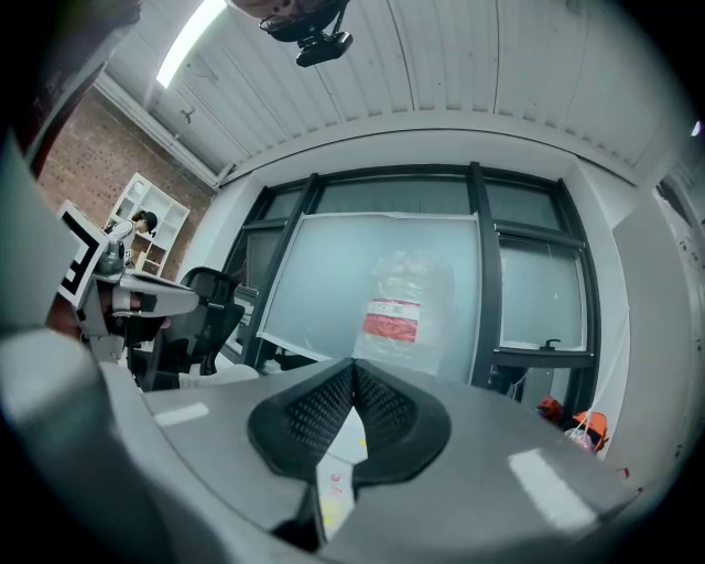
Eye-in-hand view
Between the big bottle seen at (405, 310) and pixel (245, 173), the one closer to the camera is the big bottle seen at (405, 310).
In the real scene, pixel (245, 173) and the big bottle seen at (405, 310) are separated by 2.91 meters, point to point.
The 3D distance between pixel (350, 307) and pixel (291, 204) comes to 1.65 meters.
